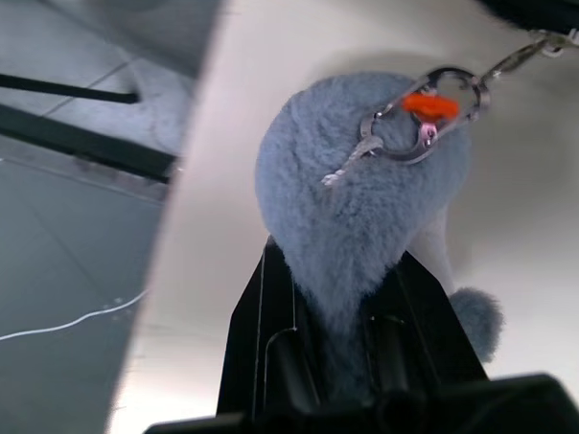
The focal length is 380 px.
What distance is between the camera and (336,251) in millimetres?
67

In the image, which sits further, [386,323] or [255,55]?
[255,55]

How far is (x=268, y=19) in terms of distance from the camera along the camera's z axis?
4.00 inches

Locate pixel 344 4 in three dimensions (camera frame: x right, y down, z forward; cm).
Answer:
(1.5, -5.8, 10.1)

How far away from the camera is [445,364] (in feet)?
0.190

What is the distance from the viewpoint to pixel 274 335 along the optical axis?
0.061 metres

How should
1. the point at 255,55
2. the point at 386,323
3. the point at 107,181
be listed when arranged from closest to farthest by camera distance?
the point at 386,323, the point at 255,55, the point at 107,181

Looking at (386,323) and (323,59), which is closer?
(386,323)

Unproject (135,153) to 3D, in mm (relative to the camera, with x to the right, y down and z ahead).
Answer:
(-326, -134, 791)

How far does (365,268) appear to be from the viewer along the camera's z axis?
6.6cm

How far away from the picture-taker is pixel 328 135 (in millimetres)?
74

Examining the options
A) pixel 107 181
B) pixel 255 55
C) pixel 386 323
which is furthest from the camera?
pixel 107 181

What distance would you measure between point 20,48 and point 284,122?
96.1 cm

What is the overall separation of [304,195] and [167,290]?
0.082 m

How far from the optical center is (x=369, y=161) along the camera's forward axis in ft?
0.236

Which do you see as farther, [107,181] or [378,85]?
[107,181]

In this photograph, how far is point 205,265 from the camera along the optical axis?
0.129 meters

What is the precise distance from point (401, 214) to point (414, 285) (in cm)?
1.3

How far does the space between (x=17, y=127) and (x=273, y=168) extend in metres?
0.928

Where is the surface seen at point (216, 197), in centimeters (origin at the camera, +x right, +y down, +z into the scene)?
(-2.3, -0.6, 12.1)

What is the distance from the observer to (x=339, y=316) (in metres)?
0.066

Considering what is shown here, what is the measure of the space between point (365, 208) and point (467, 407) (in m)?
0.034
